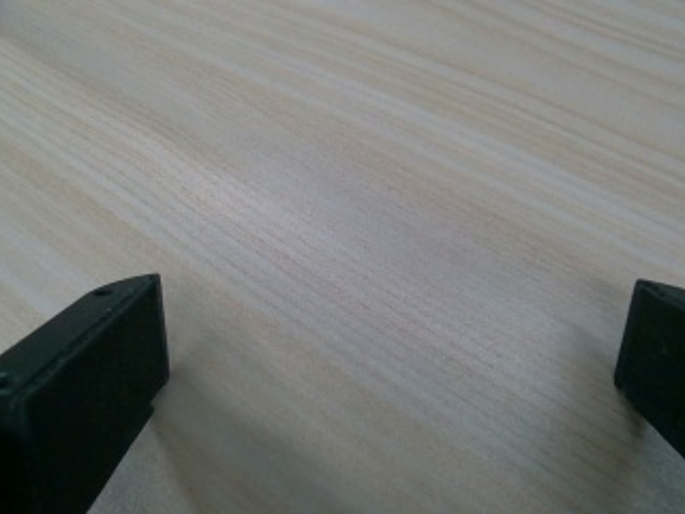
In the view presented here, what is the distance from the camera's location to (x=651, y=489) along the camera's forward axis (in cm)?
8.6

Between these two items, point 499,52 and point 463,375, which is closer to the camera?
point 463,375

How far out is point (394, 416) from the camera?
0.303ft

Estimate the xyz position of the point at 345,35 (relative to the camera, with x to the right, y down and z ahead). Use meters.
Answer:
(0.001, -0.069, 0.144)

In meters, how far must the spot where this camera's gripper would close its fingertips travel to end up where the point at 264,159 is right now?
0.046

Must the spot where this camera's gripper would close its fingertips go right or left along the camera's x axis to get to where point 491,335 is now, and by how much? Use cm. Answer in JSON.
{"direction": "right", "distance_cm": 2.3}

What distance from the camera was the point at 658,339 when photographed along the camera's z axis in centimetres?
7.5

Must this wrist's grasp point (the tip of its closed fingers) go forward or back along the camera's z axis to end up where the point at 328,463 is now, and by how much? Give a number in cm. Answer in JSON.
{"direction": "back", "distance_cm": 2.4}

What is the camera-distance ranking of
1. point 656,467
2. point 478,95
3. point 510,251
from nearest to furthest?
point 656,467, point 510,251, point 478,95

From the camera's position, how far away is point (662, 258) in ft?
0.356

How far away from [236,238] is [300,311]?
2.4 cm

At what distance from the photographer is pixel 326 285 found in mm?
105

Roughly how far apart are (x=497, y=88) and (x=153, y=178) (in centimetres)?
9.8

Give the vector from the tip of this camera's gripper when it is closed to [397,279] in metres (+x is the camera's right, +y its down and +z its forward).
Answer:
(0.003, -0.003, -0.006)

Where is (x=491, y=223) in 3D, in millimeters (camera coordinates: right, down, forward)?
(36, -8, 113)

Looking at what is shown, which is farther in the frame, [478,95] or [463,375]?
[478,95]

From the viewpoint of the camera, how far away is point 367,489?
0.086m

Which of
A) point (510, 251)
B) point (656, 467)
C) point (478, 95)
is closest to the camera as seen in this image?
point (656, 467)

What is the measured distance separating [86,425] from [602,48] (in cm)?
16.4

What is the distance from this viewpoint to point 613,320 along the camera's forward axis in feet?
0.332

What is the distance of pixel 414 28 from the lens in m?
0.145

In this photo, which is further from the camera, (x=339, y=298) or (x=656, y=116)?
(x=656, y=116)

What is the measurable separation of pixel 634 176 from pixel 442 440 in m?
0.085

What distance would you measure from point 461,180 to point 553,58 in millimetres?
56

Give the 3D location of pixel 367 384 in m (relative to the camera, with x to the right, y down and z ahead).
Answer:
(0.005, 0.026, 0.095)

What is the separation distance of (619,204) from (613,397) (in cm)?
4.9

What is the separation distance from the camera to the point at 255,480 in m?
0.087
